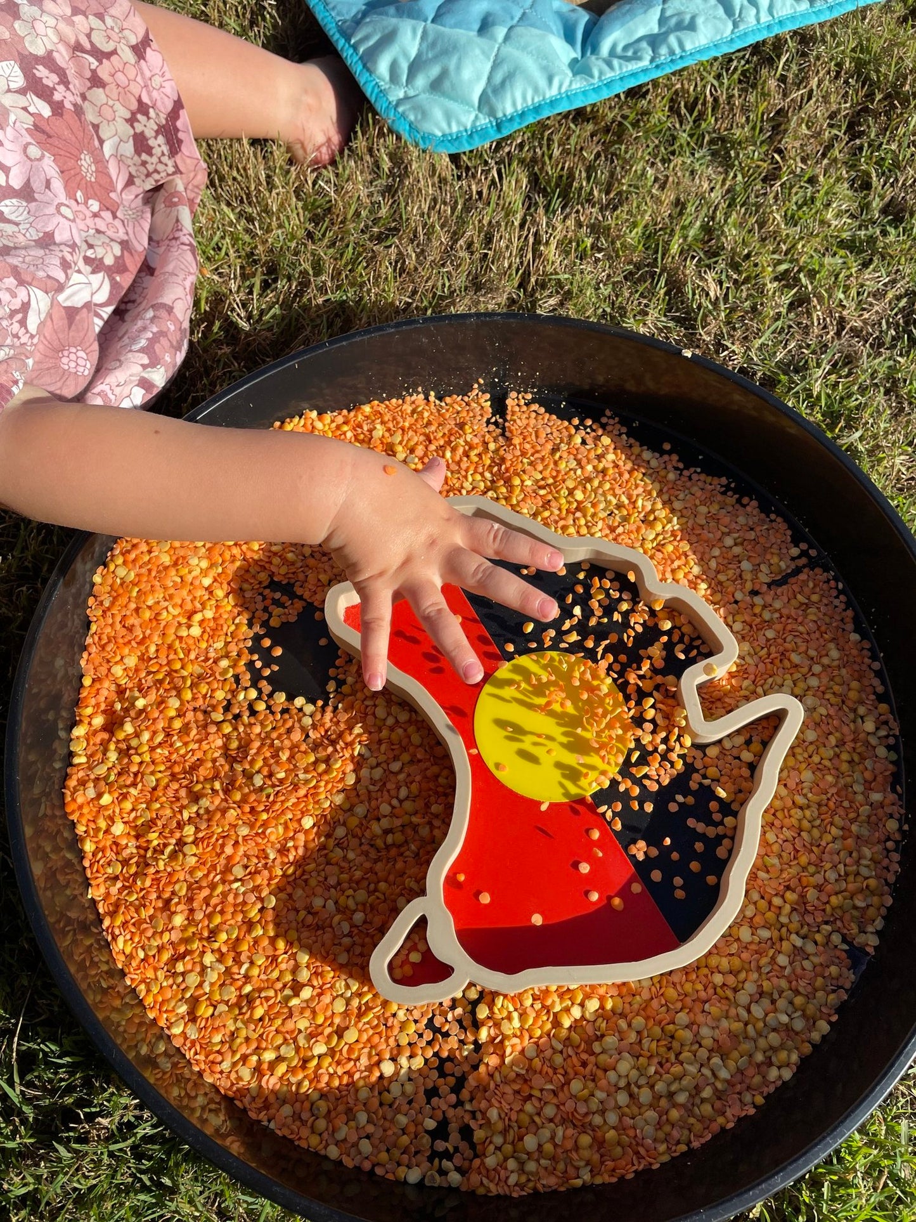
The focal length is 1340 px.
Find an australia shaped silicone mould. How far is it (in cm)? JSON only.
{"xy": [578, 779], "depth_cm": 58.9}
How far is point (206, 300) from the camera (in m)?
0.72
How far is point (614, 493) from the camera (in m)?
0.66
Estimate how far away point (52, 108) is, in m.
0.59
